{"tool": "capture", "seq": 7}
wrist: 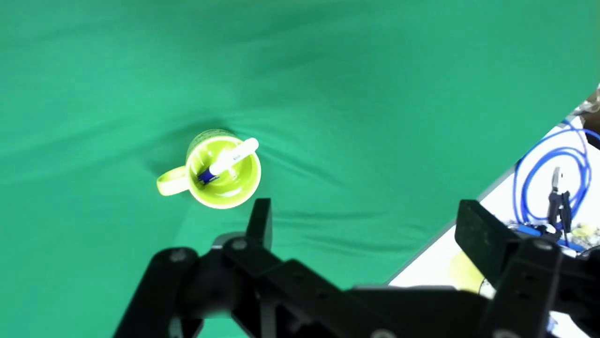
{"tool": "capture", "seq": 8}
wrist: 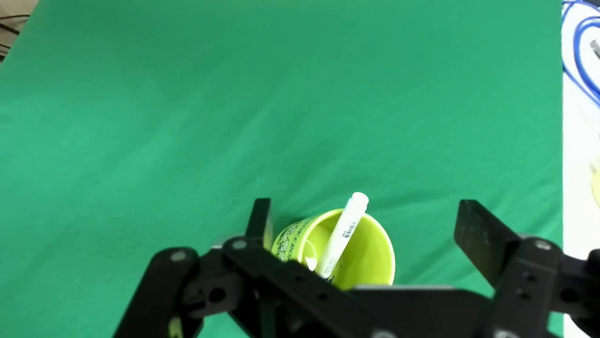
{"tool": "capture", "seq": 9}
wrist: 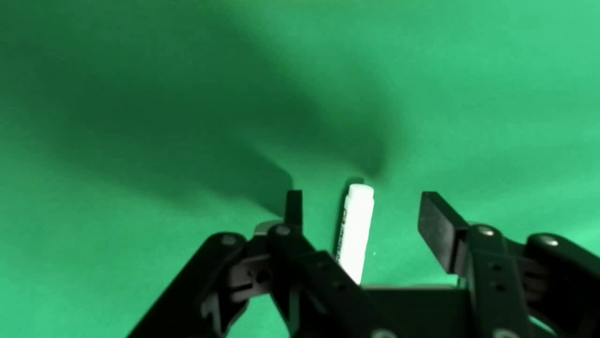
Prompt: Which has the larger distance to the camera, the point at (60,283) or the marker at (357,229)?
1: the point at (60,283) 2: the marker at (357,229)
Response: 2

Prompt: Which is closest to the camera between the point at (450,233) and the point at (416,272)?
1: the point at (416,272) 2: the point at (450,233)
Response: 2

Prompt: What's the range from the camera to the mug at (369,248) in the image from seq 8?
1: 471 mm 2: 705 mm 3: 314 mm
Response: 3

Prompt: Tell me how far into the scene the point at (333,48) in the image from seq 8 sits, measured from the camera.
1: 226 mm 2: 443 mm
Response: 2

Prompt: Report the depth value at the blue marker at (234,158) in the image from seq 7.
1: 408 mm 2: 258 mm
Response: 1

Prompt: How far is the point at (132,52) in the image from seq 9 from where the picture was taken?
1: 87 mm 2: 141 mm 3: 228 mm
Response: 2

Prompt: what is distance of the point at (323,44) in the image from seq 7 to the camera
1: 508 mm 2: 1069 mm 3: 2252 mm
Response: 1

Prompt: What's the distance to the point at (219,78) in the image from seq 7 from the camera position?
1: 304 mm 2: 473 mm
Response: 2

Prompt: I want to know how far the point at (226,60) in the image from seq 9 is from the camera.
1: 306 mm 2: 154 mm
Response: 2

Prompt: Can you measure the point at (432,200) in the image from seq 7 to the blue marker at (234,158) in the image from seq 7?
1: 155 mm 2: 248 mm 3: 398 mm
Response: 3

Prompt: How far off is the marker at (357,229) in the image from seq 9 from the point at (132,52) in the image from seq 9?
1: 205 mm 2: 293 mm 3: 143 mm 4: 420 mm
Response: 3

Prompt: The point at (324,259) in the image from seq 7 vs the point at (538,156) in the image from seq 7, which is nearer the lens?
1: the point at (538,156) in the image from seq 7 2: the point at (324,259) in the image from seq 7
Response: 2

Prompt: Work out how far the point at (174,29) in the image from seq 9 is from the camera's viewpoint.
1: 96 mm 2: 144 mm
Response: 2

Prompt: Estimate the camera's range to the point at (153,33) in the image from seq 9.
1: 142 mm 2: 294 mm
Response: 1

